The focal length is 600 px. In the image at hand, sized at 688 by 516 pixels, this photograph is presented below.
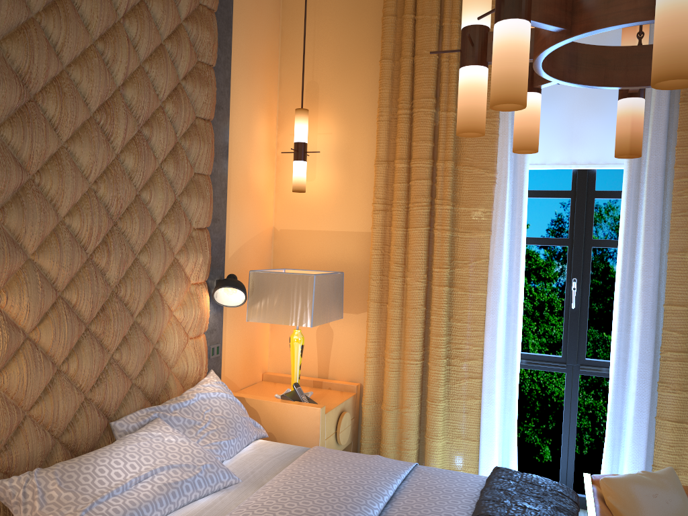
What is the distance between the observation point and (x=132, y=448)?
2.42 meters

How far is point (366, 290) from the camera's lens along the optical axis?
12.9ft

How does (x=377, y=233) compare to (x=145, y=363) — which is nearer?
(x=145, y=363)

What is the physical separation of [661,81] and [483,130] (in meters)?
0.64

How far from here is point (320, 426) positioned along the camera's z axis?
3318mm

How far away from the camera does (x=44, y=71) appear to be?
7.17 feet

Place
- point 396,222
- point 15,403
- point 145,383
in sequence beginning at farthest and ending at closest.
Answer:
1. point 396,222
2. point 145,383
3. point 15,403

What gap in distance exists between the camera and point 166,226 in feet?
9.58

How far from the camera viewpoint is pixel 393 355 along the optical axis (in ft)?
12.0

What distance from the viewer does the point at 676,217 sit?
10.4 ft

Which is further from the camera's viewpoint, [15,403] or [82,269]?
[82,269]

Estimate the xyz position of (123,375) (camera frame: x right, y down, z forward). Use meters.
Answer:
(-0.99, 0.47, 2.68)

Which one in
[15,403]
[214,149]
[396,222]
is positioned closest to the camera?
[15,403]

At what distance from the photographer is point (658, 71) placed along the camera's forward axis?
1.19 meters

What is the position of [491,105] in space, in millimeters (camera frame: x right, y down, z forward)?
(357, -399, 1443)

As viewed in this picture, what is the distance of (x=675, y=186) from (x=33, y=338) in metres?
3.15

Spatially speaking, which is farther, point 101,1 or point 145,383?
point 145,383

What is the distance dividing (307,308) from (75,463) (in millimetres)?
1450

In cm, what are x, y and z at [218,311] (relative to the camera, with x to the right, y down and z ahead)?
(-73, 24, 345)

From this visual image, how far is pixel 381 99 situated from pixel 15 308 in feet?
7.85

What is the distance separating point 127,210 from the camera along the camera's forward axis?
2675 millimetres

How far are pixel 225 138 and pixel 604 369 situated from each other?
2677 mm

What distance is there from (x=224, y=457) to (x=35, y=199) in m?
1.40
